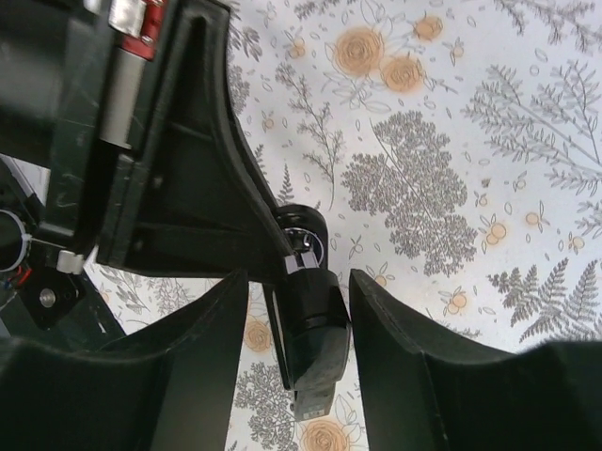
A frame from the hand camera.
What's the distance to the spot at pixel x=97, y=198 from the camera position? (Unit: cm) 12.7
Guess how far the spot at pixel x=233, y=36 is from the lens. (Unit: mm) 327
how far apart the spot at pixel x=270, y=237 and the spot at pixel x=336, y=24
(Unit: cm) 22.8
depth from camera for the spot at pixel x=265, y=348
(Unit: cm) 32.5
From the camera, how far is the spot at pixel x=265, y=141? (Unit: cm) 32.1
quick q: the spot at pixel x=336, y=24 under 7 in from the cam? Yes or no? no
